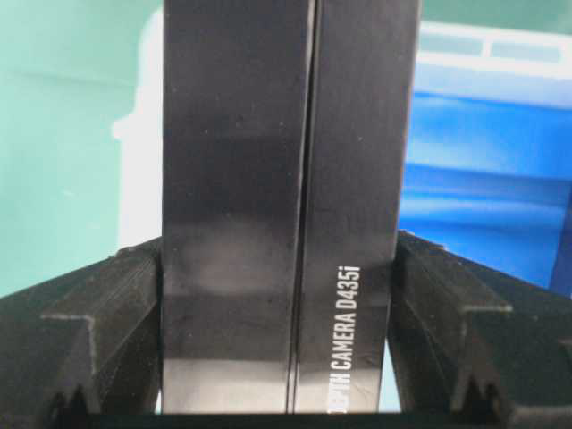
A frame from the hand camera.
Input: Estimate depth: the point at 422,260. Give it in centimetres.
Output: The camera is 12.1 cm from the point at 422,260.
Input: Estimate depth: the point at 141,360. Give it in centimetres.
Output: The camera is 12.6 cm from the point at 141,360.
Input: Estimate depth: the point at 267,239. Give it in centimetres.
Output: The camera is 12.2 cm from the point at 267,239.
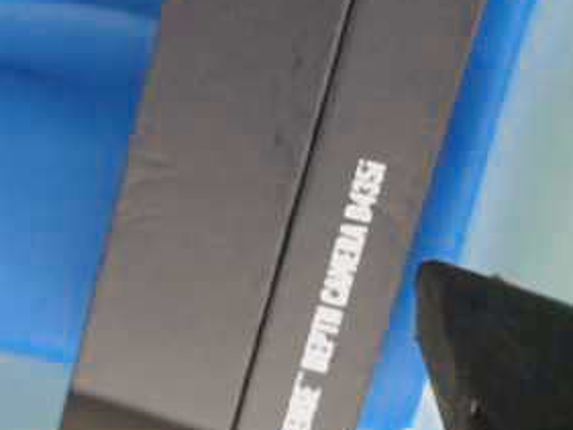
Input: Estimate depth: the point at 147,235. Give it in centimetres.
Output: The camera is 22.8 cm from the point at 147,235.
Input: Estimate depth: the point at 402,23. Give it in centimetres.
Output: The camera is 21.8 cm from the point at 402,23.
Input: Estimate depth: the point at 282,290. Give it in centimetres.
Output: The camera is 22.8 cm from the point at 282,290.
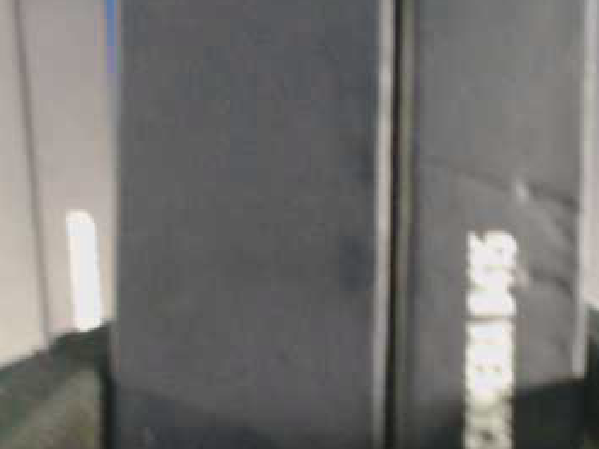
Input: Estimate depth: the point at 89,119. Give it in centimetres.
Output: The camera is 28.0 cm from the point at 89,119.
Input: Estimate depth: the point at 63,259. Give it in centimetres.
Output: The camera is 28.8 cm from the point at 63,259.
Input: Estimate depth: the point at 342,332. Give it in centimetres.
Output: The camera is 12.3 cm from the point at 342,332.
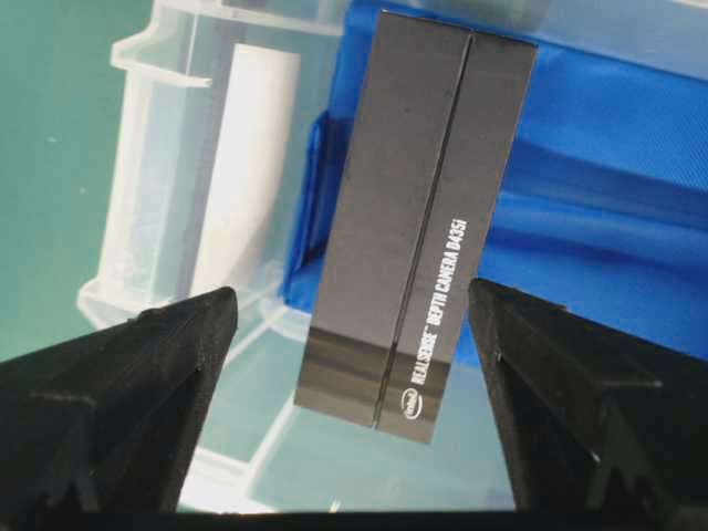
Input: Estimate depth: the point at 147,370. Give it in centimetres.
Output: The camera is 11.4 cm from the point at 147,370.
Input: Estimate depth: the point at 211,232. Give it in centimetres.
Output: The camera is 24.8 cm from the point at 211,232.
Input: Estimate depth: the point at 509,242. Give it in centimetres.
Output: The camera is 31.9 cm from the point at 509,242.
